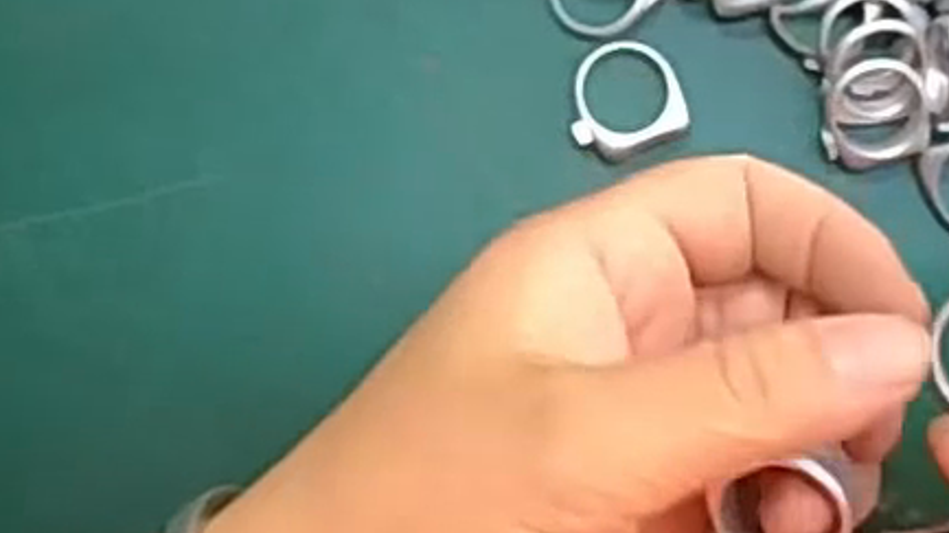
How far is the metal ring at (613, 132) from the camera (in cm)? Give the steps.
Edge pixels: (624, 39), (624, 161)
Actual size ≈ 2.5 cm
Size in the image = 161 − 39 = 122 px
Focal length ≈ 1490 px
Depth = focal length × actual size ÷ size in the image = 1490 × 2.5 ÷ 122 = 30.5 cm
